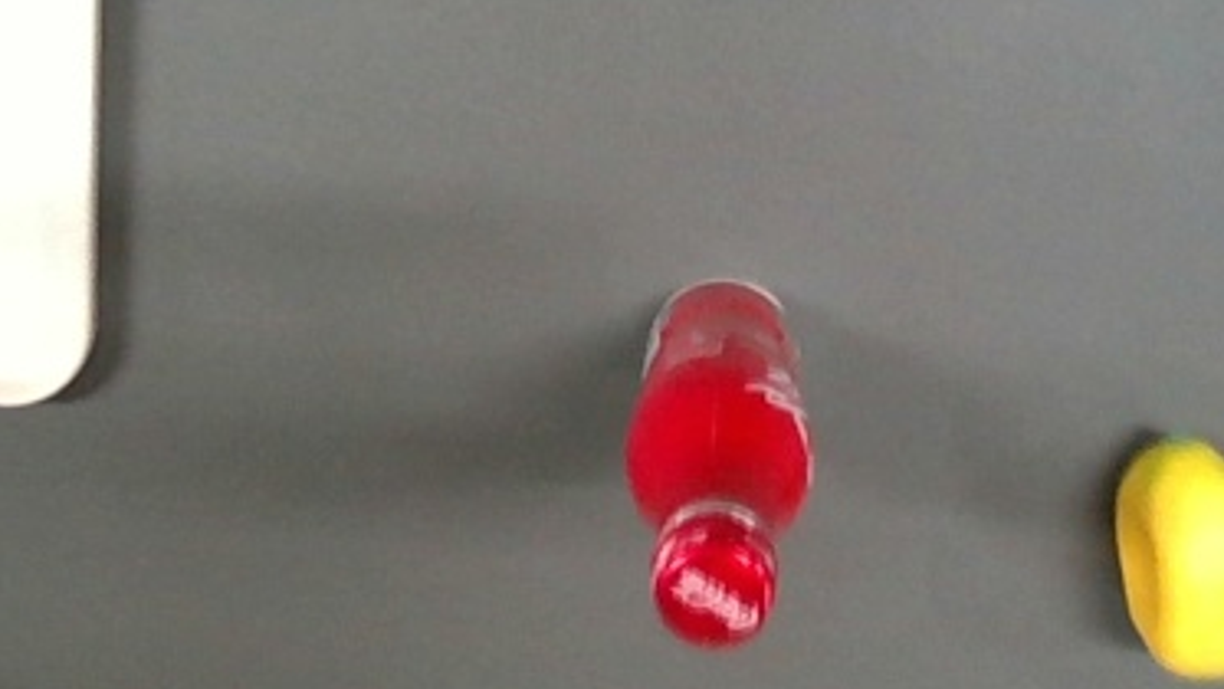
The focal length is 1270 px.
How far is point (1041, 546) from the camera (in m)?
0.462
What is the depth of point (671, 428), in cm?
32.2
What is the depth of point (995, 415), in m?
0.449
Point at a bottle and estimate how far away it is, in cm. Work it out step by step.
Pixel: (720, 438)
Edges: (628, 464), (812, 464)
Size in pixels = 812 − 628 = 184 px
Actual size ≈ 4.7 cm
Distance = focal length × actual size / size in pixels = 1270 × 4.7 / 184 = 32.4 cm
